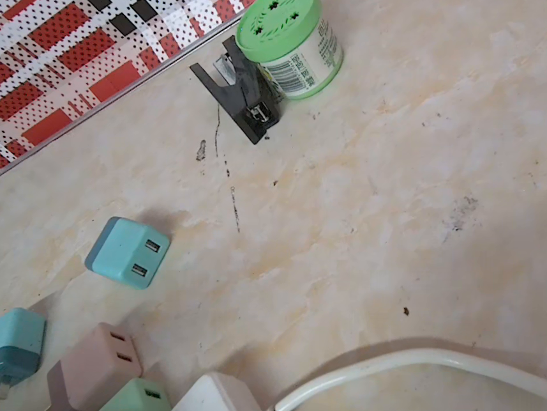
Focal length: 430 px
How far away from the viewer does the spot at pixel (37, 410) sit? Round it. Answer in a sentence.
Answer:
The camera sees the spot at pixel (37, 410) at a depth of 34 cm.
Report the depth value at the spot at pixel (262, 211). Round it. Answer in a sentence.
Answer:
From where the picture was taken, the spot at pixel (262, 211) is about 30 cm away.
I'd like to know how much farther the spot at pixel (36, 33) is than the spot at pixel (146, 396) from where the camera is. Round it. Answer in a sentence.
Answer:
From the viewpoint, the spot at pixel (36, 33) is farther than the spot at pixel (146, 396) by approximately 28 cm.
